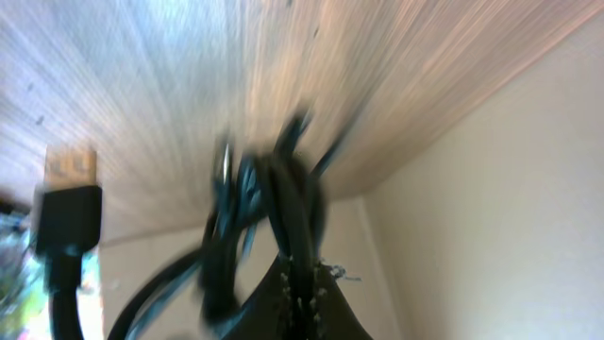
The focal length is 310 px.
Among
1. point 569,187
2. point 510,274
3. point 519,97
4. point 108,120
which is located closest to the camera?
point 108,120

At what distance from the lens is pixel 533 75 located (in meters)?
0.414

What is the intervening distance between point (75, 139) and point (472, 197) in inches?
23.97

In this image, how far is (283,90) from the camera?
33.7 cm

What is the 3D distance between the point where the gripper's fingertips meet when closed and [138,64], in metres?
0.241

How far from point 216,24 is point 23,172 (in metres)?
0.328

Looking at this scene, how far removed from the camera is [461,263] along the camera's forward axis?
2.020 ft

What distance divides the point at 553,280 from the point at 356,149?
354 mm

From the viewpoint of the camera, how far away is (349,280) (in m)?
0.915

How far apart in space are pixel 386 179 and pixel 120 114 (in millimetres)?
677

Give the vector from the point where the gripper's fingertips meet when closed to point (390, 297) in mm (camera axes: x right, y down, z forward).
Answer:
(266, 351, 828)

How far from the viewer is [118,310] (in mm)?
796

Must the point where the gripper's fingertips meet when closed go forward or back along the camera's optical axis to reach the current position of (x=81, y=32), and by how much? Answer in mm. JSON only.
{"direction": "forward", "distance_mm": 117}

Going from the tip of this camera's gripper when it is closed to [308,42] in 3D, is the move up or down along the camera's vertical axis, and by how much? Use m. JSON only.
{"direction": "up", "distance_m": 0.149}

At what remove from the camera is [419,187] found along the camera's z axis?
27.72 inches

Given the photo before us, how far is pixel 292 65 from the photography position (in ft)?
0.985

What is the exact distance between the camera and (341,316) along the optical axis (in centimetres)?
6.3

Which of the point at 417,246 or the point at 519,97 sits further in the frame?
the point at 417,246

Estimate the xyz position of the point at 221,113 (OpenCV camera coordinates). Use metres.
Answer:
(-0.093, -0.065, 0.351)

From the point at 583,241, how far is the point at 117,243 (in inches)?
38.37

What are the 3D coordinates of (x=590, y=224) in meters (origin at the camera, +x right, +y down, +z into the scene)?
(0.359, 0.067, 0.378)

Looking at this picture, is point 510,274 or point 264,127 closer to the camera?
point 264,127

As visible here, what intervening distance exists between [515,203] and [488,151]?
9.3cm

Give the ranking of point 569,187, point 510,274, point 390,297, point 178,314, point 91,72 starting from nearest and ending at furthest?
point 91,72, point 569,187, point 510,274, point 178,314, point 390,297

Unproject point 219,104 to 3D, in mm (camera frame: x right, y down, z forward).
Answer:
(-91, -72, 334)

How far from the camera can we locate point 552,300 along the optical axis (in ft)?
1.452

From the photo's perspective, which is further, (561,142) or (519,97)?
(519,97)
